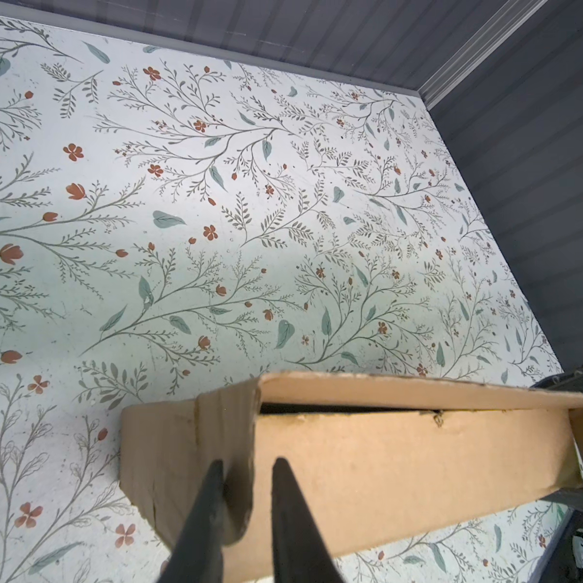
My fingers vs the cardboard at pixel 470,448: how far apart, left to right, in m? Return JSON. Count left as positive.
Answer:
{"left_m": -0.117}
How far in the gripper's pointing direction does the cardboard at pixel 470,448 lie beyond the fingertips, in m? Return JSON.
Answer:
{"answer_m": 0.056}
